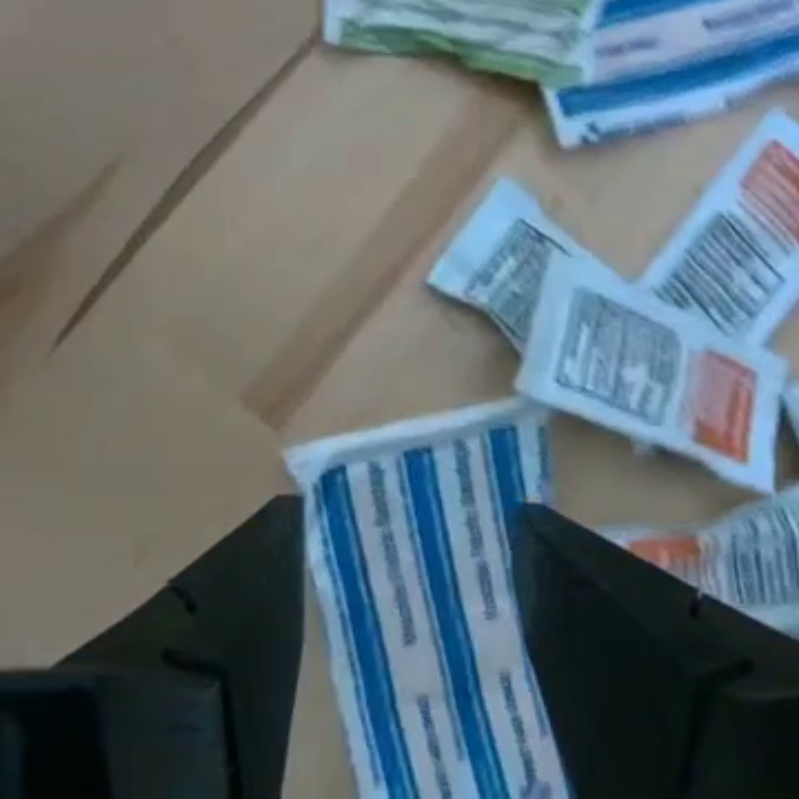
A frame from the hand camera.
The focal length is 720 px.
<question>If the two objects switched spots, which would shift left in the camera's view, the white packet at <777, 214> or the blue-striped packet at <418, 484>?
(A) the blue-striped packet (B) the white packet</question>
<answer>B</answer>
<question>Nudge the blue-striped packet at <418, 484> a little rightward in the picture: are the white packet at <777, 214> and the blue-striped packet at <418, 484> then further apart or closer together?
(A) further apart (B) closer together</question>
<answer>B</answer>
